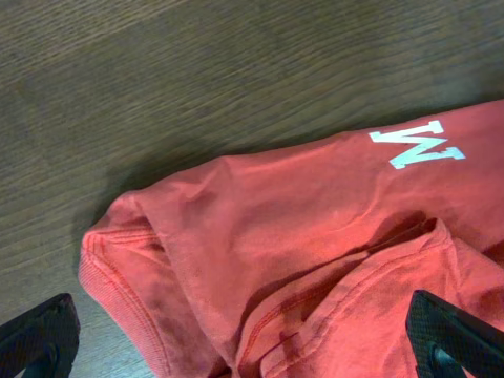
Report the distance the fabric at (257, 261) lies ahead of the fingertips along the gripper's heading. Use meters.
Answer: 0.095 m
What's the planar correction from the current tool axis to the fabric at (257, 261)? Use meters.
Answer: right by 0.008 m / down by 0.058 m
